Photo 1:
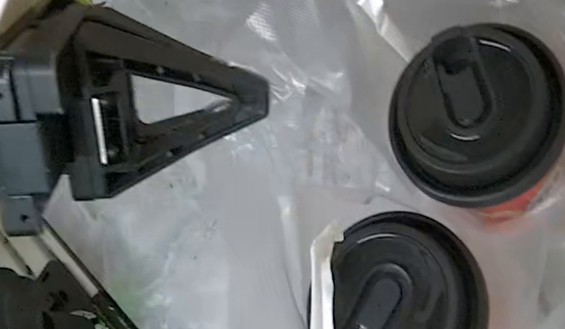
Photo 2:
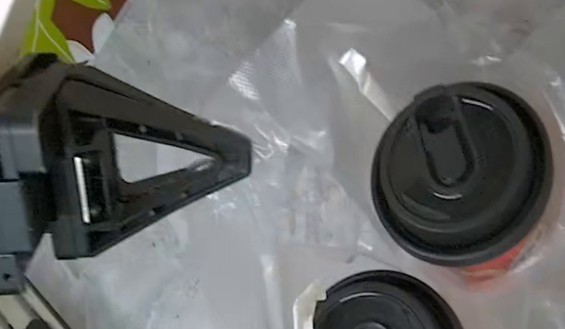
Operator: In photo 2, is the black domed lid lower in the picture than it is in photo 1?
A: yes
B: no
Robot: A: yes
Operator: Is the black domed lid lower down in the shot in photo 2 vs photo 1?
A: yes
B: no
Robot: A: yes
